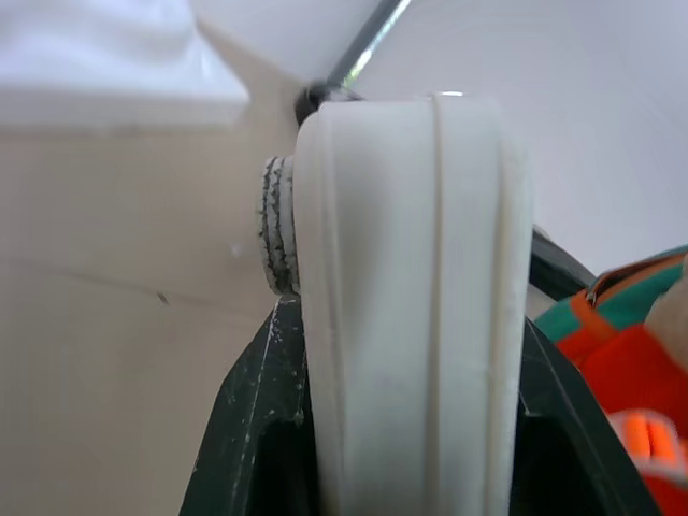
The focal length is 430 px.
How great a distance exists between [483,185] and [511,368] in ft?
0.083

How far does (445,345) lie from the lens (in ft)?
0.188

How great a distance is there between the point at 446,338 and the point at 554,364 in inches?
0.89

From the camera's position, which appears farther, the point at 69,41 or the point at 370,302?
the point at 69,41

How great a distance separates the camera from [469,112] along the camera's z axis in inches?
2.44

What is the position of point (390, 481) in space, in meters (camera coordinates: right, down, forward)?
(0.006, 0.030, 0.058)

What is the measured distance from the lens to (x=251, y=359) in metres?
0.067

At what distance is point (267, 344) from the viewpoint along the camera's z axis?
70 mm

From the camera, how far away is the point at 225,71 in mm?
351

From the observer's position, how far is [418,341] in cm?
5.7

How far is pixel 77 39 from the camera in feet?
0.787

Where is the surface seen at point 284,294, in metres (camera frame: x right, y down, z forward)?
(-0.010, 0.006, 0.072)

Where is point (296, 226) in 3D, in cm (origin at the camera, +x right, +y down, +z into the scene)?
(-0.7, -0.5, 6.2)

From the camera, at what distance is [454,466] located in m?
0.057

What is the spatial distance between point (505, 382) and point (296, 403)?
2.9cm

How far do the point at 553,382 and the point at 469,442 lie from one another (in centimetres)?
1.7

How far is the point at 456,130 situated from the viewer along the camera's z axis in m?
0.061

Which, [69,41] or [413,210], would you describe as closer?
[413,210]

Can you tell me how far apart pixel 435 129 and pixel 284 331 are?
0.133 feet

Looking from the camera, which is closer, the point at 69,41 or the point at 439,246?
the point at 439,246

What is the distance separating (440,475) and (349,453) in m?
0.013
